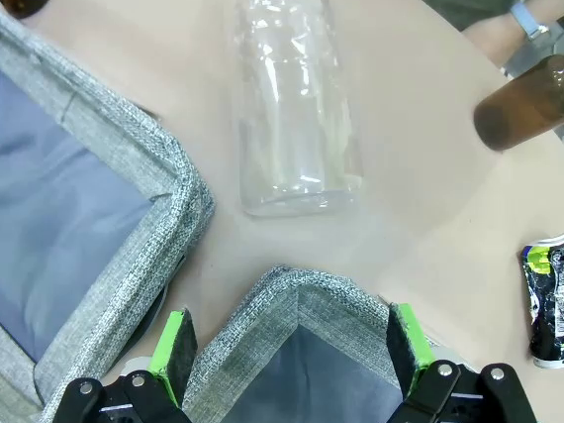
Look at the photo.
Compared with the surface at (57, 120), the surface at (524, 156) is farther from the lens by seventy-six millimetres.
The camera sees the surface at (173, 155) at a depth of one hundred sixty-nine millimetres.
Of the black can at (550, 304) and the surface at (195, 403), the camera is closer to the surface at (195, 403).
